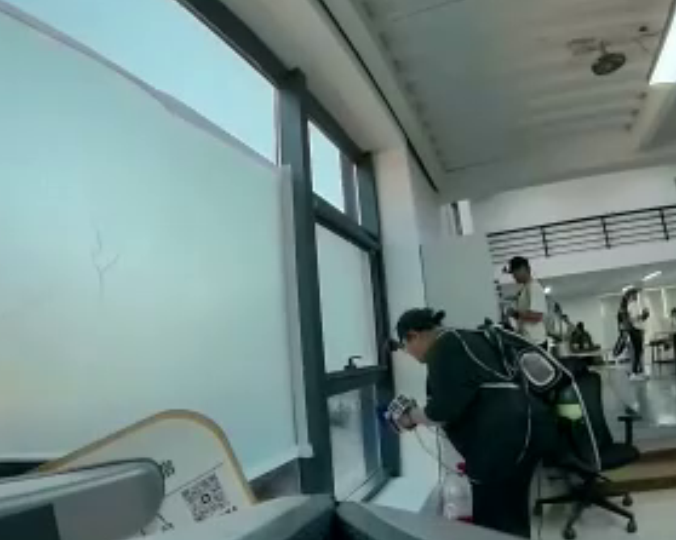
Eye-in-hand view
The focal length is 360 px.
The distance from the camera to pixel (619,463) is 61.7 inches.
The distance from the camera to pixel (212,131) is 49.3 inches.
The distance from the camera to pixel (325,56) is 67.5 inches.
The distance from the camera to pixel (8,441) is 20.3 inches.
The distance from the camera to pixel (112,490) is 4.2 inches.
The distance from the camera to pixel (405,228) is 93.1 inches.
